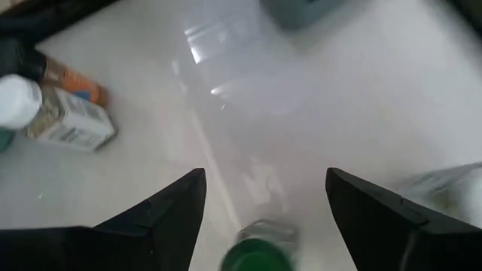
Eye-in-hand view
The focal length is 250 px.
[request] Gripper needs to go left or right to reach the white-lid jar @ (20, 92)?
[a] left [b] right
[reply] [a] left
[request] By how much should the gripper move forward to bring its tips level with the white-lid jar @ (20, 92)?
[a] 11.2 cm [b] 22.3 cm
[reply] [a] 11.2 cm
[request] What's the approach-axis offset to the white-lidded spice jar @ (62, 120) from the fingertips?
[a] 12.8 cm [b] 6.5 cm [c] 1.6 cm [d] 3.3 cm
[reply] [a] 12.8 cm
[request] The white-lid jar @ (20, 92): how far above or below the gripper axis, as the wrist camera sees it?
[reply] up by 1.7 cm
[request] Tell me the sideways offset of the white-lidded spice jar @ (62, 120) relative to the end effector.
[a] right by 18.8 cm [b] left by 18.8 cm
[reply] [b] left by 18.8 cm
